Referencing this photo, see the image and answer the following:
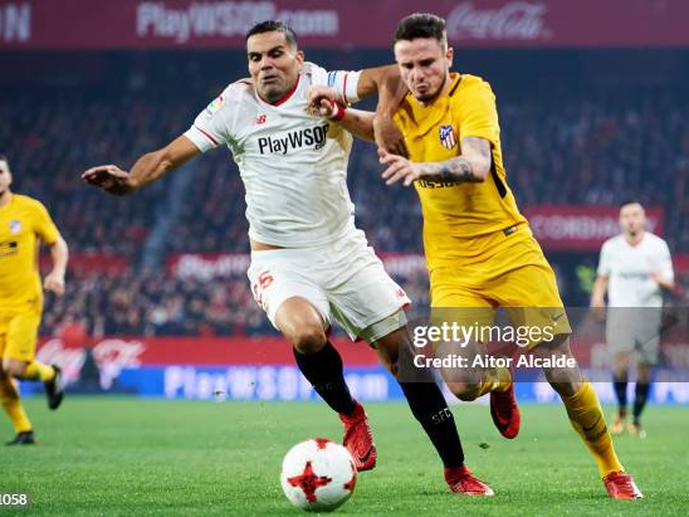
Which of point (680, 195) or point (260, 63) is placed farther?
point (680, 195)

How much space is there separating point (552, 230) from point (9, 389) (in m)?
20.1

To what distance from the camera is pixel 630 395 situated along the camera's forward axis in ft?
66.3

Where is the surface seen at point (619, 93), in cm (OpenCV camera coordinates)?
(761, -456, 3456)

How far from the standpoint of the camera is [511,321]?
22.7 feet

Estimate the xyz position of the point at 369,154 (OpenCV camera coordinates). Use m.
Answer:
(0.63, -2.68, 31.93)

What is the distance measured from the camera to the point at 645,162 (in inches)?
1248

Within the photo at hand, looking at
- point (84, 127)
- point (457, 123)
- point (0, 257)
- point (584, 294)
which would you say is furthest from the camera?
point (84, 127)

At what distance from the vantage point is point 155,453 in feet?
33.9

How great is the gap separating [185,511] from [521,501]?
1.76 m

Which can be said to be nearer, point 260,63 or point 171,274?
point 260,63

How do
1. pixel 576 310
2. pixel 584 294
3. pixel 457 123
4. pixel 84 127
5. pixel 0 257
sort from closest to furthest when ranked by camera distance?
pixel 457 123 < pixel 0 257 < pixel 576 310 < pixel 584 294 < pixel 84 127

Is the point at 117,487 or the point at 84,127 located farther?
the point at 84,127

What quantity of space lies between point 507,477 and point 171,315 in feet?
56.2

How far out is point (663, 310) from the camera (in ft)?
45.6

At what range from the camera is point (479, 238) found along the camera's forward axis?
22.2 ft

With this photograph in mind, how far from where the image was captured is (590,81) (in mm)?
34711

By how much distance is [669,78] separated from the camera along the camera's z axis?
34455mm

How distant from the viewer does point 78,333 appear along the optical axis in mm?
22163

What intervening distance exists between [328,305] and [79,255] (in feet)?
71.9

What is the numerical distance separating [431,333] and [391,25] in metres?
23.5

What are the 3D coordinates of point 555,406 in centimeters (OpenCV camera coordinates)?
(326, 230, 1932)

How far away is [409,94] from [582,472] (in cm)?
318
